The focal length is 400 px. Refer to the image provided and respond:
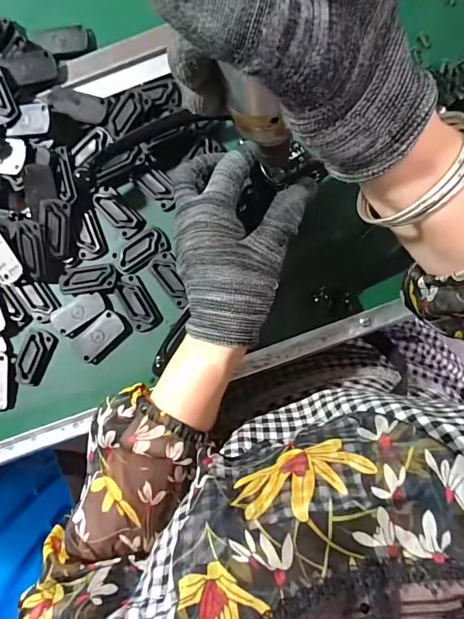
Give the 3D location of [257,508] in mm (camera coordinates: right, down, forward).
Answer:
(13, 98, 195)

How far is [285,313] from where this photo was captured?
13.44 inches

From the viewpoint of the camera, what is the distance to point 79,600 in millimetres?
214

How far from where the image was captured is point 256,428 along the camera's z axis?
11.62 inches

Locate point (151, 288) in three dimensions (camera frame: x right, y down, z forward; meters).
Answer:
(-0.069, -0.018, 0.341)

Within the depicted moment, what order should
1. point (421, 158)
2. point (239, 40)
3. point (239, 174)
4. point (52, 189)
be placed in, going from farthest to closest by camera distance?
point (52, 189) → point (239, 174) → point (421, 158) → point (239, 40)

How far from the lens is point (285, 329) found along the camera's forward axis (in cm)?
34.0

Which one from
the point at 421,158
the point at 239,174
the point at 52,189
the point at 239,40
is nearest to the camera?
the point at 239,40

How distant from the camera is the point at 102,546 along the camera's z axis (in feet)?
0.87

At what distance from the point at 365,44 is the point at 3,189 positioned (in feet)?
1.00

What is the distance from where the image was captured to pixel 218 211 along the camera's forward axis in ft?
0.82

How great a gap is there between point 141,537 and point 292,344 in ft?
0.59

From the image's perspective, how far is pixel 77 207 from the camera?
0.33m

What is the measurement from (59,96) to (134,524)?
0.34 meters

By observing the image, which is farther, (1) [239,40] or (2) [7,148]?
(2) [7,148]

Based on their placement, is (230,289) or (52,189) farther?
(52,189)

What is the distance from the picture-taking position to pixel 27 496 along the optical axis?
1.850 ft

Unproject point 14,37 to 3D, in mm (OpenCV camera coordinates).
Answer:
(-185, -231, 335)

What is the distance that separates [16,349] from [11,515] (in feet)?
1.03

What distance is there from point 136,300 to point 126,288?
0.042 ft

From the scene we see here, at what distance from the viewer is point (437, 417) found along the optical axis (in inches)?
9.04

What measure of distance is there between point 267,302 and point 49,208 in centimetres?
19.7

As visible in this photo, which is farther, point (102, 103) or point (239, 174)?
point (102, 103)
